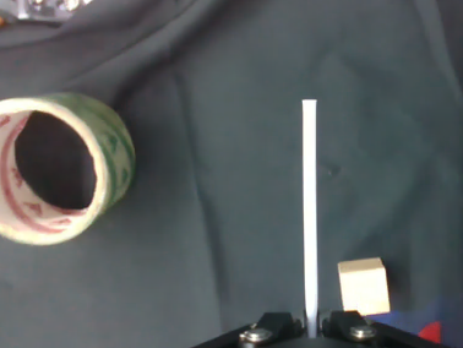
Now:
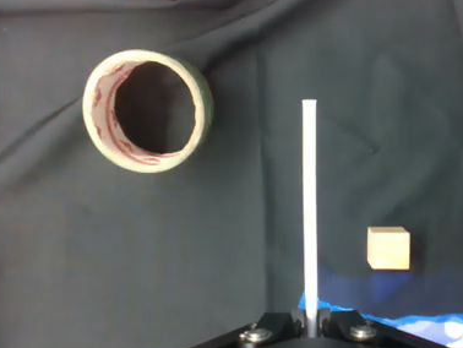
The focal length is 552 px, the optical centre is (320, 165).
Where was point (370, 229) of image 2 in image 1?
[341, 266]
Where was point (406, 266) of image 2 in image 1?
[385, 306]
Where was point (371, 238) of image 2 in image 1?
[342, 277]
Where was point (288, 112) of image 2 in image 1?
[224, 140]
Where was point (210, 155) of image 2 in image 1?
[135, 204]
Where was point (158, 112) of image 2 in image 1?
[69, 161]
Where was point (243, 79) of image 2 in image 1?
[163, 108]
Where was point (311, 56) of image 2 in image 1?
[242, 70]
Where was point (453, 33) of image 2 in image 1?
[410, 18]
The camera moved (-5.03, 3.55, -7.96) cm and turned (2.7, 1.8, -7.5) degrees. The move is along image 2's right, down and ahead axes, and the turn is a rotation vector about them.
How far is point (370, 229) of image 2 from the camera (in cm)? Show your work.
In image 1: (341, 266)
Lens distortion: small
With the camera's turn undone = (341, 266) rotated by (-2.7, -1.8, 7.5) degrees = (309, 294)
Parallax in y = 294 - 229 = 65 px
Pixels from centre = 294 - 165 = 129 px
Depth = (focal length * move down - pixels from centre * move ahead) / parallax = (552 * 3.55 - 129 * (-7.96)) / 65 = (1959.6 - (-1026.84)) / 65 = 2986.44 / 65 = 45.9 cm
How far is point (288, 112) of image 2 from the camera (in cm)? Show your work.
In image 1: (224, 140)
Lens distortion: small
With the camera's turn undone = (224, 140) rotated by (-2.7, -1.8, 7.5) degrees = (209, 152)
Parallax in x = 209 - 288 = -79 px
Pixels from centre = 209 - 320 = -111 px
Depth = (focal length * move right - pixels from centre * move ahead) / parallax = (552 * (-5.03) - (-111) * (-7.96)) / (-79) = (-2776.56 - 883.56) / (-79) = -3660.12 / (-79) = 46.3 cm
